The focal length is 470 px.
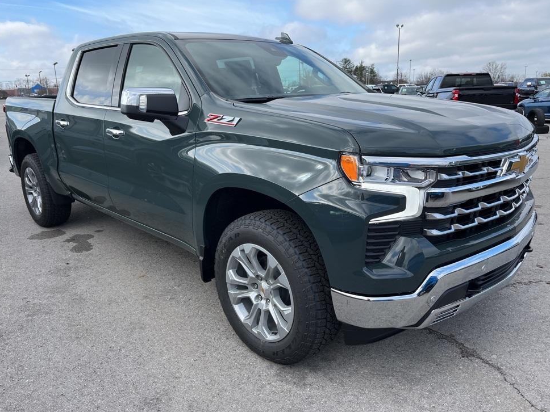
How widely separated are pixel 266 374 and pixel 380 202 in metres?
1.17

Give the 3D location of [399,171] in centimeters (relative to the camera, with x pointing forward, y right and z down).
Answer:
(210, 55, -15)

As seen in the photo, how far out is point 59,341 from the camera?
2.90 meters

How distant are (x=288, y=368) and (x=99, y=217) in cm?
373

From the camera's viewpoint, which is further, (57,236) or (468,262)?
(57,236)

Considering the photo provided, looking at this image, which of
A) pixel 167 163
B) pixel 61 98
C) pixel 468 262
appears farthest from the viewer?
pixel 61 98

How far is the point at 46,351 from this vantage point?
279cm

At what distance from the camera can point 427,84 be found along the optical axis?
1645cm

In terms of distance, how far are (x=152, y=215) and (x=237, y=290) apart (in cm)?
96

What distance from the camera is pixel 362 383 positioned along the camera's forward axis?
8.14 feet

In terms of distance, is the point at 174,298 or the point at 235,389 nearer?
the point at 235,389

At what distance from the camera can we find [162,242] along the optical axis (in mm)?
4676

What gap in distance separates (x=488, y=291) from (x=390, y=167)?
0.93 metres

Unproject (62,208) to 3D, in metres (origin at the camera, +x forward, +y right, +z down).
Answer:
(5.05, -2.26, 0.03)

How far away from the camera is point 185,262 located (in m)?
4.18

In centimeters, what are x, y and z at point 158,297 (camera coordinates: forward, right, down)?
(352, -86, 68)

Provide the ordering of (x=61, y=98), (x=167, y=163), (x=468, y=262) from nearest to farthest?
(x=468, y=262), (x=167, y=163), (x=61, y=98)

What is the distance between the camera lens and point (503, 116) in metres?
2.75

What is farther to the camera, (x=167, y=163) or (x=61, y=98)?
(x=61, y=98)

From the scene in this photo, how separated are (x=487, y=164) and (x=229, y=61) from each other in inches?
71.5

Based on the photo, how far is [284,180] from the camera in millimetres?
2318

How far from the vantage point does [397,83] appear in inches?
2520

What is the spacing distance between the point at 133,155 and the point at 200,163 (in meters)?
0.77
